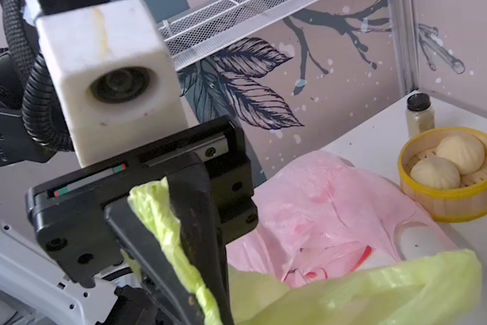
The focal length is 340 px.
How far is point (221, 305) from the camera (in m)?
0.130
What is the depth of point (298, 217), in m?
0.653
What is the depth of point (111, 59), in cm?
9.7
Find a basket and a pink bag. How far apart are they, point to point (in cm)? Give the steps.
Basket: at (461, 204), depth ≈ 52.7 cm
Pink bag: at (333, 212), depth ≈ 63.7 cm
Gap in the image plane ≈ 18.5 cm
Depth gap = 63.7 − 52.7 = 11.0 cm
Total distance = √(gap in the image plane² + depth gap²) = √(18.5² + 11.0²) = 21.5 cm
